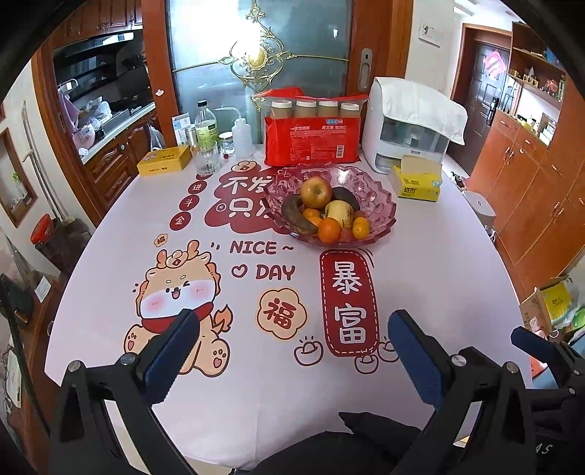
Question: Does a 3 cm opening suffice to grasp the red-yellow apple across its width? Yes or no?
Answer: No.

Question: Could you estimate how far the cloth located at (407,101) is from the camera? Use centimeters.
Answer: 43.5 cm.

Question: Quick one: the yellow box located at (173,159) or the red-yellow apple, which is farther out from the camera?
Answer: The yellow box.

